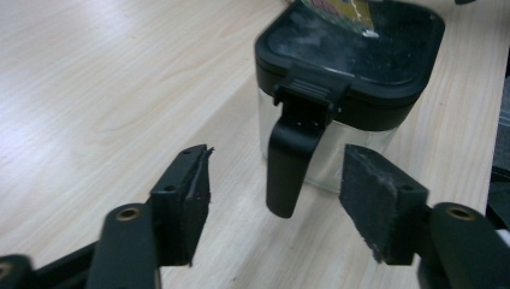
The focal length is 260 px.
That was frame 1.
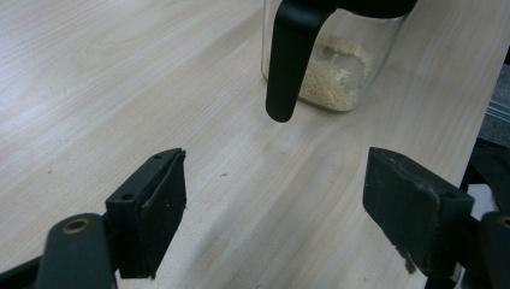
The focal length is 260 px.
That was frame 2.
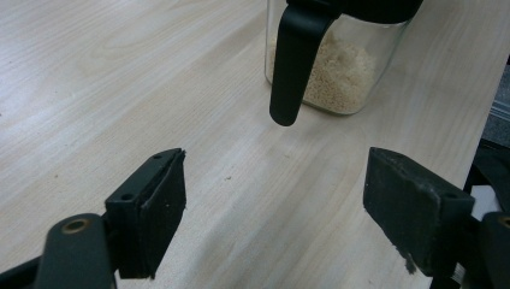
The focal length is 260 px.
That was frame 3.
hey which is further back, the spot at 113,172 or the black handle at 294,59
The spot at 113,172
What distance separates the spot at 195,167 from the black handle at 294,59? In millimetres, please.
80 millimeters
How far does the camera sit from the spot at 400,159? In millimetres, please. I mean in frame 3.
85 millimeters
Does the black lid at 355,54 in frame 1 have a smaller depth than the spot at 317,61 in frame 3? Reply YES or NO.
YES
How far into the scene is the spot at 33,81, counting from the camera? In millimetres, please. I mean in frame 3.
184 millimeters
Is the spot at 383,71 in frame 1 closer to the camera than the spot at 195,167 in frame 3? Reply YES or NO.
YES
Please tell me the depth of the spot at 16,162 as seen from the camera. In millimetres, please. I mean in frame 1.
191 millimeters
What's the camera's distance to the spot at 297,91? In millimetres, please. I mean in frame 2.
126 millimeters
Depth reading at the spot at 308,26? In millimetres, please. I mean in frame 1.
123 millimeters
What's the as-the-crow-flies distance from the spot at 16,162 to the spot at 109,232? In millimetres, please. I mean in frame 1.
191 millimeters
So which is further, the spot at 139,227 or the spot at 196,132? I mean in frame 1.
The spot at 196,132
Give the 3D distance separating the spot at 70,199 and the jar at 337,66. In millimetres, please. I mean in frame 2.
157 millimeters
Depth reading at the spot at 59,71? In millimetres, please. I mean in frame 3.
190 millimeters
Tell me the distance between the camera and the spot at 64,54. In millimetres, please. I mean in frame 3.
201 millimeters
